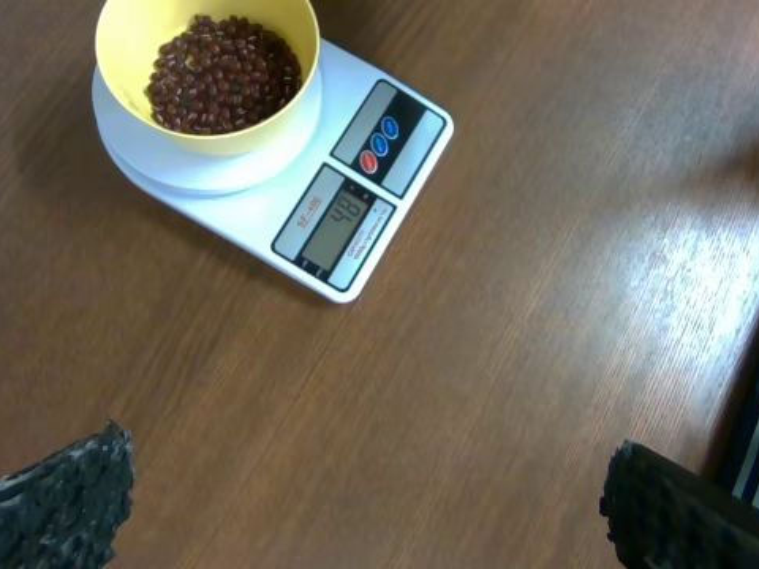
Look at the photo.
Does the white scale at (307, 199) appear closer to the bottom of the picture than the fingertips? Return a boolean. False.
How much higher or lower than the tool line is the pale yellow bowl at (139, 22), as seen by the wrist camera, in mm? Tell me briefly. I'd say 79 millimetres up.
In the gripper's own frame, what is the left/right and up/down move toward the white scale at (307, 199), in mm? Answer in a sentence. Move the gripper 44 millimetres to the left and 23 millimetres down.
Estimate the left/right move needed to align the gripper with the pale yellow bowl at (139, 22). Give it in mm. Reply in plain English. Roughly 138 millimetres to the left for the pale yellow bowl at (139, 22).
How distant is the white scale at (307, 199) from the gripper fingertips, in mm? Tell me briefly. 252 millimetres, roughly.
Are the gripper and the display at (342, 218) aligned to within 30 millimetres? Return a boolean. False
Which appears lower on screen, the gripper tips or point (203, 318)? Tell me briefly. In the photo, the gripper tips appear lower than point (203, 318).
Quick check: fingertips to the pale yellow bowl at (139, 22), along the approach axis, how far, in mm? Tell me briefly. About 262 millimetres.
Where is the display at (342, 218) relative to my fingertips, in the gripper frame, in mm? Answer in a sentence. Move the gripper 22 millimetres to the left, 35 millimetres down and 244 millimetres forward.
